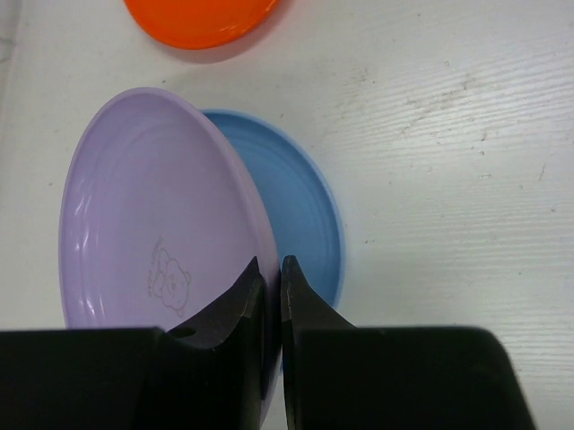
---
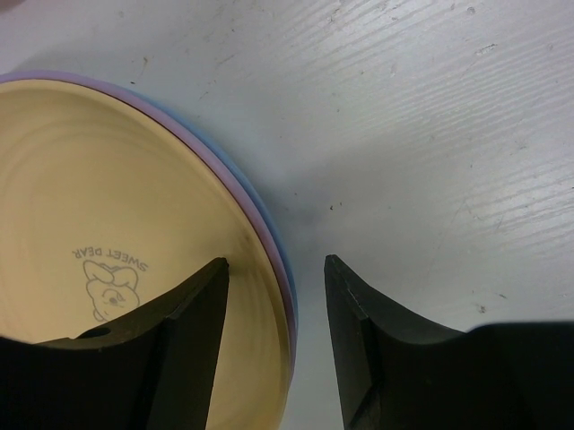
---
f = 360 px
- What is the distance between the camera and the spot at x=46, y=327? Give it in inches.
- Roughly 7.7 inches
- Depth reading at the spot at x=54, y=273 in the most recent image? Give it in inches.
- Roughly 7.1 inches
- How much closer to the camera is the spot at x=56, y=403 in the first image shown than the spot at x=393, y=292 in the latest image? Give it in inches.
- 5.3 inches
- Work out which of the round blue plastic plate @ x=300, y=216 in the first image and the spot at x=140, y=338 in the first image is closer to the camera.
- The spot at x=140, y=338 in the first image
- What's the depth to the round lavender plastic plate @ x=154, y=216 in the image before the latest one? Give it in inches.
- Roughly 7.9 inches
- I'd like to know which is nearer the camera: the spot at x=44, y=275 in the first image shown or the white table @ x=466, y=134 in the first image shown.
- The white table @ x=466, y=134 in the first image shown
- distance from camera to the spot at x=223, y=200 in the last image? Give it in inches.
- Roughly 4.5 inches
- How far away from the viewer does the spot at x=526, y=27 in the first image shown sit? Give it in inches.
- Roughly 8.1 inches
